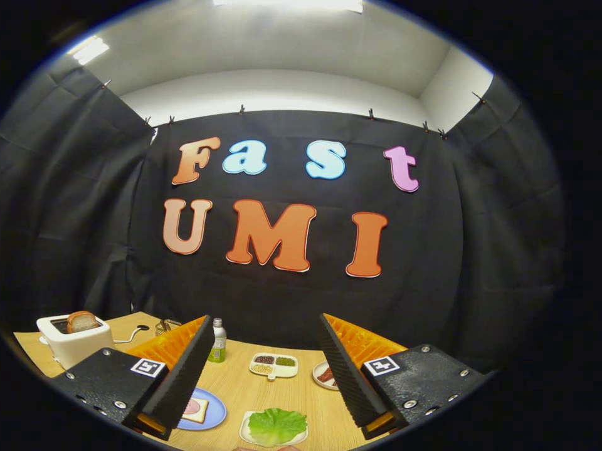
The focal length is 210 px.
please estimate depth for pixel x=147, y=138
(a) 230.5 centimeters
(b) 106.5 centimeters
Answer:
b
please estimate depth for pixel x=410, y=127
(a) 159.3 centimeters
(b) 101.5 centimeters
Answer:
b
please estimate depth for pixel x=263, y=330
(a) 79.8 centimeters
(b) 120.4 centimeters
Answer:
a
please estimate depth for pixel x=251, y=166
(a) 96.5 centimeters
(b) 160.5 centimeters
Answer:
a
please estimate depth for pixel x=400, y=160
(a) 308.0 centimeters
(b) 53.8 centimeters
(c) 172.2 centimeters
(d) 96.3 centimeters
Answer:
d
